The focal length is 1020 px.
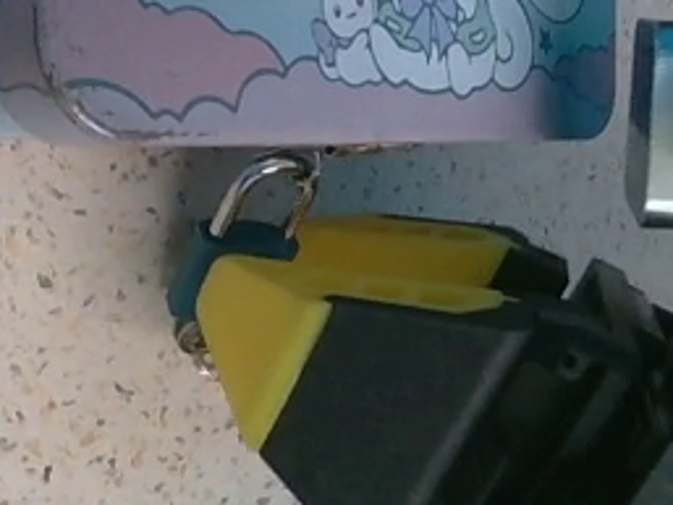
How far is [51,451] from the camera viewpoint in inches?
8.76

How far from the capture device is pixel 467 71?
0.679 feet

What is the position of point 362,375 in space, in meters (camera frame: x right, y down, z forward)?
(0.005, 0.023, 0.193)

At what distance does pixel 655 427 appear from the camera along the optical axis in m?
0.184

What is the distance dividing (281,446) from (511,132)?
8.3 cm

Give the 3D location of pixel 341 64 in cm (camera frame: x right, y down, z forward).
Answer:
(0.1, -3.3, 17.7)

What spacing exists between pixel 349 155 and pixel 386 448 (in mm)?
123

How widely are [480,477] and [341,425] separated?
29mm

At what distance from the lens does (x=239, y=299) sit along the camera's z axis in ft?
0.687

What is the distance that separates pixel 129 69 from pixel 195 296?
10.0cm

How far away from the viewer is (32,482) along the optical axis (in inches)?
8.64

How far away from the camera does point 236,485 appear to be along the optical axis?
10.55 inches

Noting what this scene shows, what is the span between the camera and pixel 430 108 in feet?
0.649

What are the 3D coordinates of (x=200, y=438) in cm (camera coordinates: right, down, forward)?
(-3.5, 4.7, 25.7)

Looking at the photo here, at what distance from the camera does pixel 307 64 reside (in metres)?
0.170

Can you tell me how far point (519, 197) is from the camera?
37.5cm

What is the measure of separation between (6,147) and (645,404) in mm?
138
